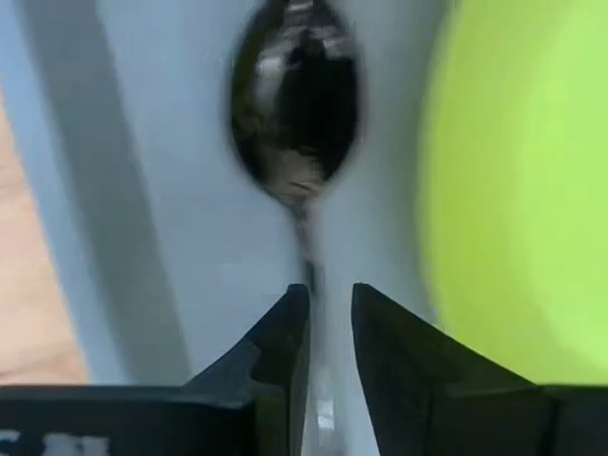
<question>I'd like to know how much farther the spot at pixel (286, 253) is than the spot at pixel (373, 407) from where the camera is.
a) 0.039 meters
b) 0.025 meters</question>
<answer>a</answer>
<question>how far away is the spot at pixel (143, 229) from the camera in this shot
a) 0.052 meters
b) 0.227 meters
c) 0.025 meters
d) 0.109 meters</question>
<answer>d</answer>
<question>How far is the spot at pixel (531, 136) away from the spot at pixel (143, 229)?
a) 0.120 meters
b) 0.016 meters
c) 0.061 meters
d) 0.031 meters</question>
<answer>a</answer>
<question>How far are the spot at pixel (433, 264) and the spot at pixel (286, 253) from each other?
a) 0.041 meters
b) 0.025 meters</question>
<answer>a</answer>
<question>Need depth of the spot at pixel (531, 136) from the camera.
a) 0.131 meters
b) 0.093 meters</question>
<answer>a</answer>
<question>Give the depth of the spot at pixel (433, 264) relative to the camera.
a) 0.111 meters
b) 0.211 meters
c) 0.400 meters</question>
<answer>a</answer>
<question>How far from the camera would you say the spot at pixel (329, 137) is?
a) 0.107 meters
b) 0.073 meters</question>
<answer>a</answer>
<question>At what distance from the camera does the spot at pixel (297, 373) appear?
a) 0.141 meters
b) 0.288 meters
c) 0.034 meters
d) 0.069 meters</question>
<answer>d</answer>
